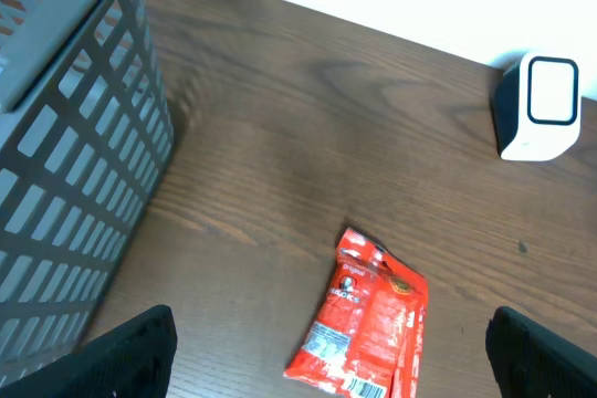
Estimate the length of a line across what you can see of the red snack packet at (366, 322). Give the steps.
Real size ≈ 12.2 cm
Endpoints: (322, 304), (421, 346)
Size in pixels = √((421 - 322)² + (346 - 304)²) = 108 px
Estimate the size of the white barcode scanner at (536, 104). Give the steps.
Real size ≈ 14.0 cm
Endpoints: (536, 53), (536, 160)
Size in pixels = 160 - 53 = 107 px
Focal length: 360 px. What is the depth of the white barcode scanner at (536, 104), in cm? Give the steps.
Depth = focal length · real size / size in pixels = 360 · 14.0 / 107 = 47.1 cm
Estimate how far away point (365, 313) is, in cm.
37.2
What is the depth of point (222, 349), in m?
0.38
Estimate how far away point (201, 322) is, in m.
0.38
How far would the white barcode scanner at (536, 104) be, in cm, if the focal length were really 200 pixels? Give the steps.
Depth = focal length · real size / size in pixels = 200 · 14.0 / 107 = 26.2 cm
